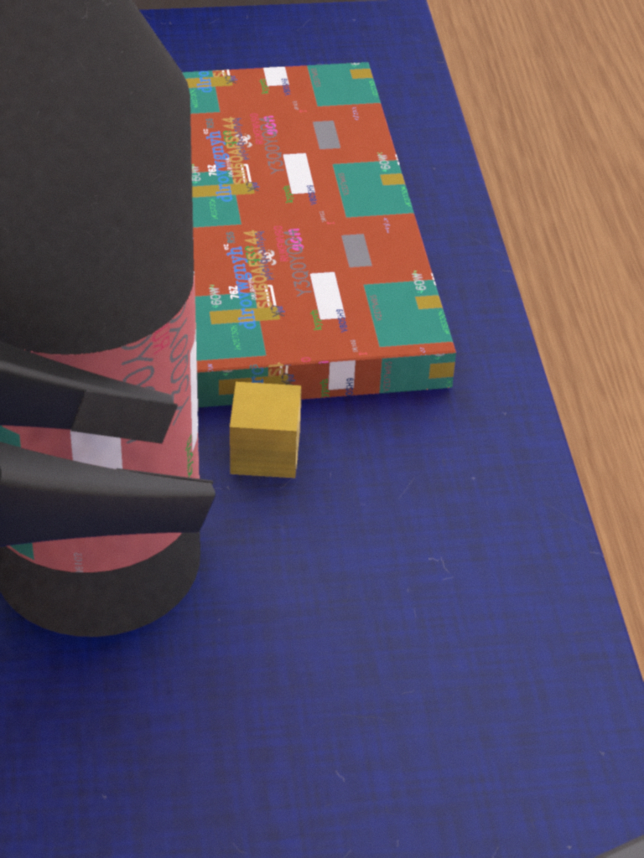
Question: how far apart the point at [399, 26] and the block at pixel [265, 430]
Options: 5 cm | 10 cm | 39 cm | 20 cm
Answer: 39 cm

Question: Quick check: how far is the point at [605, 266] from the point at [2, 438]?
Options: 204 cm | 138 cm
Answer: 138 cm

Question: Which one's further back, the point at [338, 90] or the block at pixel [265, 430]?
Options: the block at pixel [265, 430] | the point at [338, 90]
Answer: the point at [338, 90]

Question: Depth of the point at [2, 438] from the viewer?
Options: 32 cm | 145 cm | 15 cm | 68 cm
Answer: 68 cm

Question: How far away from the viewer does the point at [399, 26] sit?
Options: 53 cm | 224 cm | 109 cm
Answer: 109 cm

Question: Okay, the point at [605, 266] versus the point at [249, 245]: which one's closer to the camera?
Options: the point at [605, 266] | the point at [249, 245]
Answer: the point at [249, 245]

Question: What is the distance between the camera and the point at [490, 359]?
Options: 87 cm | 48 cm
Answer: 87 cm

